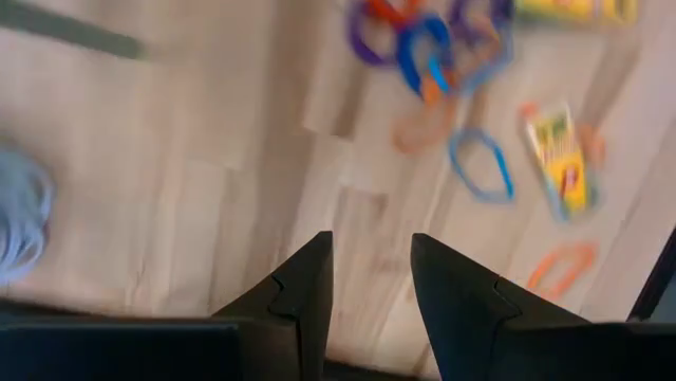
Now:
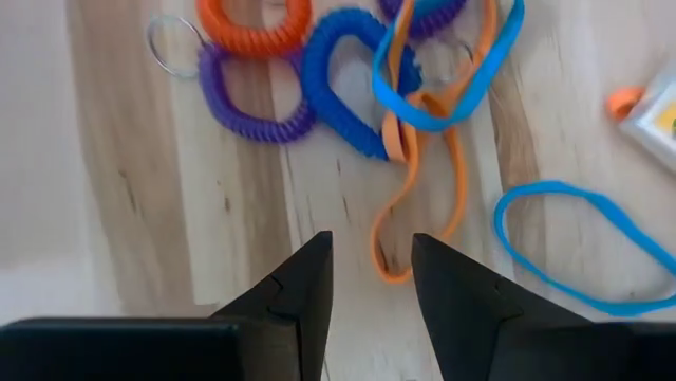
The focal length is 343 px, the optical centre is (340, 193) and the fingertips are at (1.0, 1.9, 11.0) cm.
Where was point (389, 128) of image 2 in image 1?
[427, 82]
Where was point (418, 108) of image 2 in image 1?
[443, 80]
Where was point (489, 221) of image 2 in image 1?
[449, 144]
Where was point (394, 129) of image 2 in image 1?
[430, 86]
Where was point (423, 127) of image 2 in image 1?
[442, 89]
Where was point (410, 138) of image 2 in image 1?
[435, 92]
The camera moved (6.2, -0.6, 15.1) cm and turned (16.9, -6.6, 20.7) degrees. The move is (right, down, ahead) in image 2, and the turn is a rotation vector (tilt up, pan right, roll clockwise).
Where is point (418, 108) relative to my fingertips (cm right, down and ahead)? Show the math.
In image 1: (443, 80)
Lens distortion: small
With the camera's turn undone = (443, 80) rotated by (-16.9, 6.6, -20.7) degrees = (451, 146)
Shift in y = 146 - 108 = 38 px
Pixels from centre = 146 - 193 = -47 px
Depth = (focal length * move down - pixels from centre * move ahead) / shift = (343 * (-0.6) - (-47) * 15.1) / 38 = (-205.8 - (-709.7)) / 38 = 503.9 / 38 = 13.3 cm
Right of the camera = (x - centre x) * depth / focal length = (418 - 340) * 13.3 / 343 = 3.0 cm
Down from the camera = (y - centre y) * depth / focal length = (108 - 193) * 13.3 / 343 = -3.3 cm
Offset = (right, down, depth) - fingertips = (3.0, -3.3, 13.3) - (1.0, 1.9, 11.0) = (2.0, -5.2, 2.3) cm
If I closed now, would that point be between the fingertips? no
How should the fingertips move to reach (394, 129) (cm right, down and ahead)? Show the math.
In image 1: (430, 86)
Lens distortion: small
With the camera's turn undone = (430, 86) rotated by (-16.9, 6.6, -20.7) degrees = (441, 156)
Shift in x = 441 - 394 = 47 px
Pixels from centre = 441 - 340 = 101 px
Depth = (focal length * move right - pixels from centre * move ahead) / shift = (343 * 6.2 - 101 * 15.1) / 47 = (2126.6 - 1525.1) / 47 = 601.5 / 47 = 12.8 cm
Right of the camera = (x - centre x) * depth / focal length = (394 - 340) * 12.8 / 343 = 2.0 cm
Down from the camera = (y - centre y) * depth / focal length = (129 - 193) * 12.8 / 343 = -2.4 cm
Offset = (right, down, depth) - fingertips = (2.0, -2.4, 12.8) - (1.0, 1.9, 11.0) = (1.0, -4.3, 1.8) cm
If I closed now, would that point be between the fingertips? no
